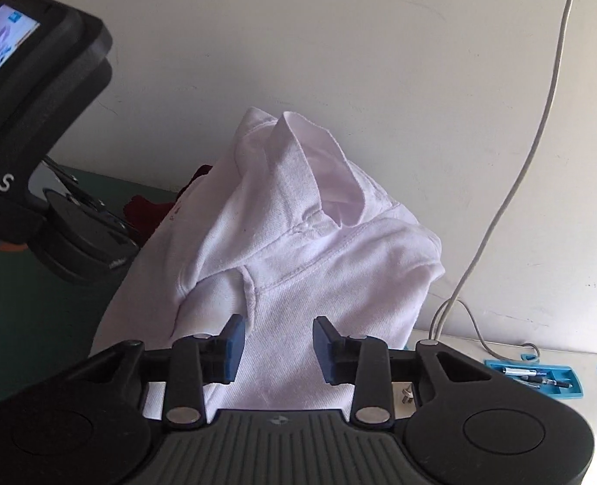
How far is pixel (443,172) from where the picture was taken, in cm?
44.9 cm
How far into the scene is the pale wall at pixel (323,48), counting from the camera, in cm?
38.6 cm
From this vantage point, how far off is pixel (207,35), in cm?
38.4 cm
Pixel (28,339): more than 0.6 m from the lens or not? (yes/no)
No
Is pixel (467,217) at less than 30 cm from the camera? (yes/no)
No
